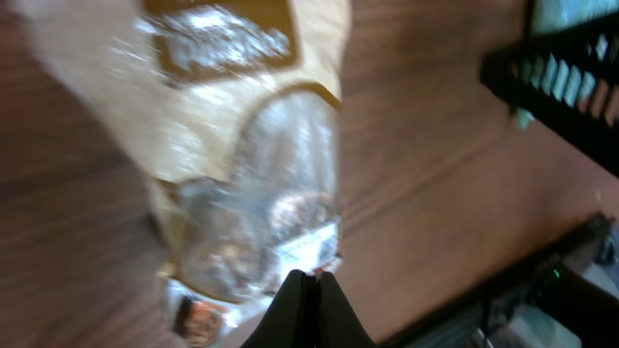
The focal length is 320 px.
[request] Give the depth of the point at (213,286) relative to the camera. Round it. Answer in a sentence.
[reply] Its depth is about 19 cm.
[request] how far away is the point at (330,116) from the camera in this shot
Round it. Tell me briefly.
[reply] Estimated at 21 cm.
[request] how far away is the point at (84,88) from the point at (330,116)
Round it. Tell me briefly.
[reply] Estimated: 14 cm.
[request] Which is nearer in depth, the point at (288,20) or the point at (84,88)? Tell me briefly.
[reply] The point at (84,88), by the look of it.
[request] Is the point at (205,39) less than 7 cm out from the lens?
[reply] No
[request] Work out how far the point at (312,20) is from the camera's viewpoint. Round it. Tell me briefly.
[reply] About 18 cm from the camera.
